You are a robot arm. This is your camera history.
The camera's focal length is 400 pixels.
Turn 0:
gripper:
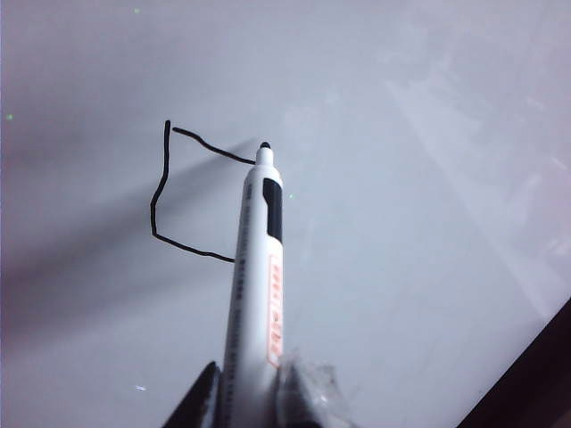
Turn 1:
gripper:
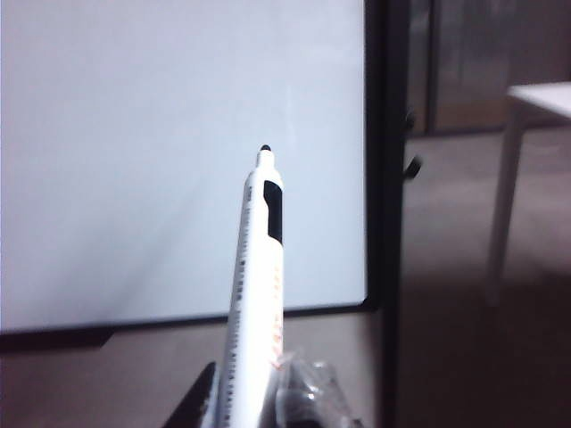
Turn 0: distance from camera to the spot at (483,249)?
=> 20.5 cm
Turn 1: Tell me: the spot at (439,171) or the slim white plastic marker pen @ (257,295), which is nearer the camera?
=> the slim white plastic marker pen @ (257,295)
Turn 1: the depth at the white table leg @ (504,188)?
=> 125.6 cm
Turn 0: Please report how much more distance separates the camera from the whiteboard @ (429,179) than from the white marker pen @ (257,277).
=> 7.8 cm
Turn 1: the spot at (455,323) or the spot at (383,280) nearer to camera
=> the spot at (383,280)
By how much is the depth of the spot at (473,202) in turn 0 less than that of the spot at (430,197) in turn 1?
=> 207.0 cm
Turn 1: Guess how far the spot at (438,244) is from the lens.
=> 184.2 cm
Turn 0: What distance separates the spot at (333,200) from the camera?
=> 19.8 cm
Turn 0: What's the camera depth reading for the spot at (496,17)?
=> 15.3 cm
